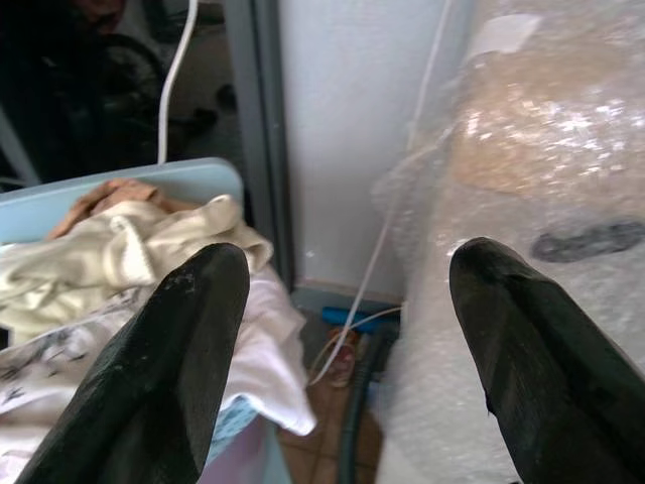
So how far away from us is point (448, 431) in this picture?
The camera is 31.8cm from point (448, 431).
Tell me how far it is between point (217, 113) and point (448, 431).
Estimated: 87.5cm.
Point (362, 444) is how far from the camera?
I'd estimate 82.8cm.
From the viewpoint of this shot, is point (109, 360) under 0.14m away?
Yes
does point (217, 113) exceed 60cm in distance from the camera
Yes
